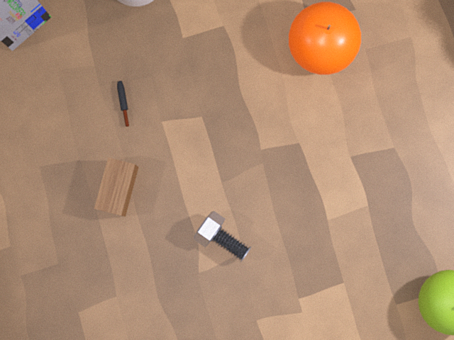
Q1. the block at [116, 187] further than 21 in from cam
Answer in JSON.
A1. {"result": true}

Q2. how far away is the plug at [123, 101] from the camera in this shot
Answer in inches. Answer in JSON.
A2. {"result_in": 30.7}

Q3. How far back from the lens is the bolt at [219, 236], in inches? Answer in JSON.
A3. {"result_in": 29.4}

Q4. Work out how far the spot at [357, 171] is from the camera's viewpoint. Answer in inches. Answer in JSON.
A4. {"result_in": 30.5}

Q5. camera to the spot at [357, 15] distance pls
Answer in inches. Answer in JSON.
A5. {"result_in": 31.2}

